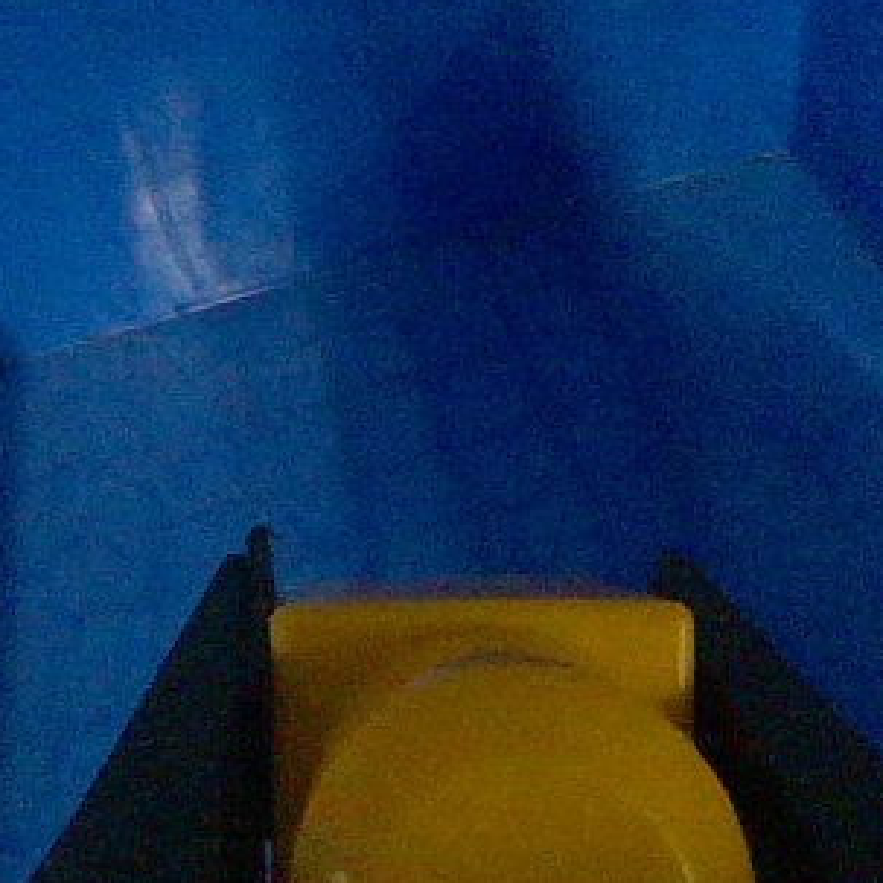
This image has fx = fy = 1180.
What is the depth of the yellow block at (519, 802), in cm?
7.3
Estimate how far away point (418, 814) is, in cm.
6.9
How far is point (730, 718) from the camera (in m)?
0.073
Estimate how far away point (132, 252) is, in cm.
42.2
